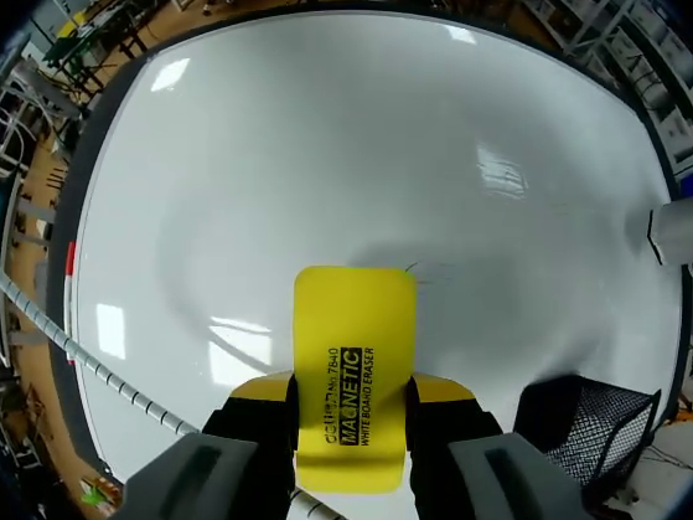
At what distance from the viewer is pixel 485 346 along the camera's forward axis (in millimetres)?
154

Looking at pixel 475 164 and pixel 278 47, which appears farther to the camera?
pixel 278 47

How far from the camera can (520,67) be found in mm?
194

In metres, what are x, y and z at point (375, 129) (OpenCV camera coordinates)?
(0.021, -0.099, 0.180)

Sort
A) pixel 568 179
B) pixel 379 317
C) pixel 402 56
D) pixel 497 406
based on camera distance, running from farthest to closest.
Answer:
pixel 402 56 > pixel 568 179 > pixel 497 406 > pixel 379 317

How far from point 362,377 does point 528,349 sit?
146 mm

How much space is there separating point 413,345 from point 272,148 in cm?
16.7

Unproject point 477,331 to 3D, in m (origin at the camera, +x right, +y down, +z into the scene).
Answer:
(0.089, 0.049, 0.156)

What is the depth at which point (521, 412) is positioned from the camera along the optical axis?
14.0 cm

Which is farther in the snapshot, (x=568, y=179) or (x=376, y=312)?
(x=568, y=179)

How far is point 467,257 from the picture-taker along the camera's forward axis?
16.4cm

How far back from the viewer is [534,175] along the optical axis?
0.564 feet

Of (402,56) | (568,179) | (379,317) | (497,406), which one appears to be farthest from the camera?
(402,56)

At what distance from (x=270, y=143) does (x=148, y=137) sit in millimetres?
154

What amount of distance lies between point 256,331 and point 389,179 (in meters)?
0.137

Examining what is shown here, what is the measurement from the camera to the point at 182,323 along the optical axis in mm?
163

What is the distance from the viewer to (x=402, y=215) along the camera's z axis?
0.556 ft

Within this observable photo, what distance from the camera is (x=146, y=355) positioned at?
0.159m

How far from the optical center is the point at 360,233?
0.553 ft

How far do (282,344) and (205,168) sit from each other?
149mm

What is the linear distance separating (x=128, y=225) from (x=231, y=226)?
0.390 ft

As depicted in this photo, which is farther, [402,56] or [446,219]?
[402,56]

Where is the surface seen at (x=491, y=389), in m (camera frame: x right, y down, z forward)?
(0.103, 0.092, 0.149)
